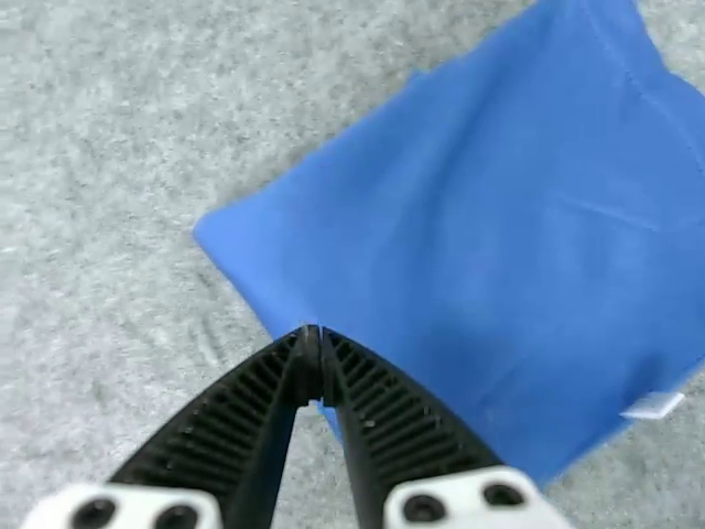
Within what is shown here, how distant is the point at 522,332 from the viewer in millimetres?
186

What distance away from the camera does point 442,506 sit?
0.072 m

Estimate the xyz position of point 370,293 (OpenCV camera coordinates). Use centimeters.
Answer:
(1.2, 1.3, 18.3)

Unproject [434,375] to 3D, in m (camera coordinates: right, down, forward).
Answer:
(0.035, 0.043, 0.183)

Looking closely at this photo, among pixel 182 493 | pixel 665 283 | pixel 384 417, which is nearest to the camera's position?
pixel 182 493

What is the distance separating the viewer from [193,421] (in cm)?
9.4

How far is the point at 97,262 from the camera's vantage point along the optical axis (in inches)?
7.89

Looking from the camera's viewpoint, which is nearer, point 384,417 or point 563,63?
point 384,417

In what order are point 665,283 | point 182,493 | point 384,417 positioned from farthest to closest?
point 665,283
point 384,417
point 182,493

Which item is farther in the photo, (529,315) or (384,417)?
(529,315)

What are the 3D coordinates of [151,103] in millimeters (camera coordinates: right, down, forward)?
(-74, -61, 200)

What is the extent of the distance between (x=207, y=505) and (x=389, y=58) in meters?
0.177

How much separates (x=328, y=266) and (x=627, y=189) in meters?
0.114

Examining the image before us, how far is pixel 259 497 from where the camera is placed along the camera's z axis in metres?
0.089

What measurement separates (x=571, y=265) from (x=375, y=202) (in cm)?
7.6

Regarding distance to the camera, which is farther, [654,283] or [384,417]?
[654,283]

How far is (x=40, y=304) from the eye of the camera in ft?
0.659

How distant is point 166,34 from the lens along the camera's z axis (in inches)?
7.87

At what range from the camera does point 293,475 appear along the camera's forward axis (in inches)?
7.98

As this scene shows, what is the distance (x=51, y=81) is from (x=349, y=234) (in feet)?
0.440

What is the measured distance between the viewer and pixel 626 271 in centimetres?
18.5

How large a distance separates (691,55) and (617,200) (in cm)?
7.4

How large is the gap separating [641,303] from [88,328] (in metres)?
0.211
